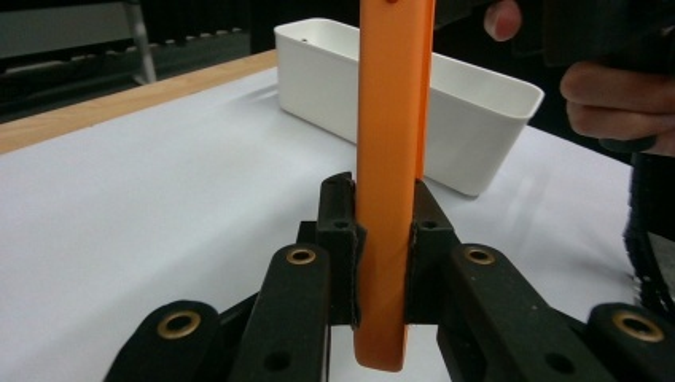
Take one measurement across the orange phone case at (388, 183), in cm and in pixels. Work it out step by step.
Real size: about 1.3 cm
Opposite edges: (356, 182), (413, 185)
Size in the image = sqrt((413 - 356)^2 + (185 - 182)^2) = 57 px
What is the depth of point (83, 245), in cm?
24.5
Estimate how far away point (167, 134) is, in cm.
36.3
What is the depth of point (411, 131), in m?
0.08
